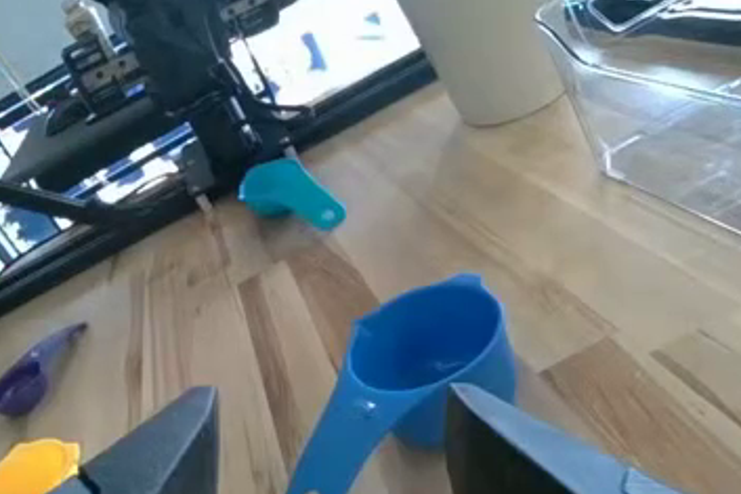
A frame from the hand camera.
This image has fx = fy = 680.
* **fingertip plane to the blue cup near column 427, row 345:** 22.3 cm
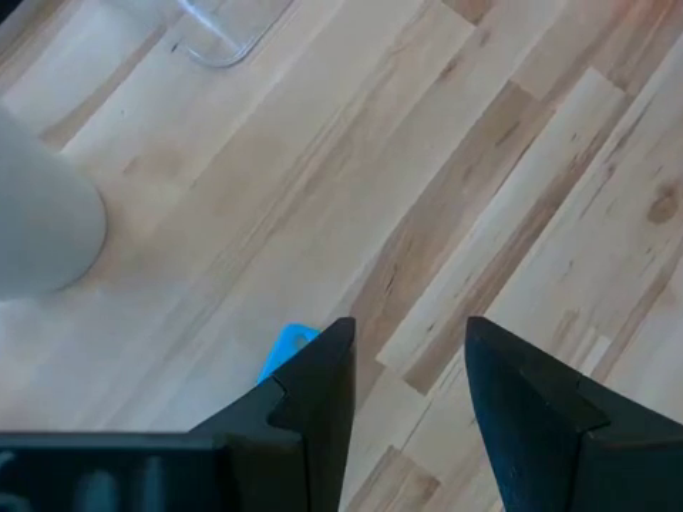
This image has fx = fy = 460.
* **fingertip plane to the white plant pot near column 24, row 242:** 12.0 cm
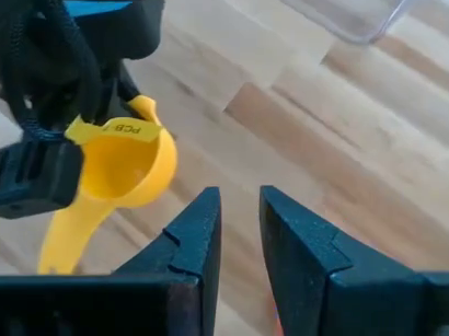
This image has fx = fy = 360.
* **fingertip plane to the yellow measuring cup:** 11.8 cm
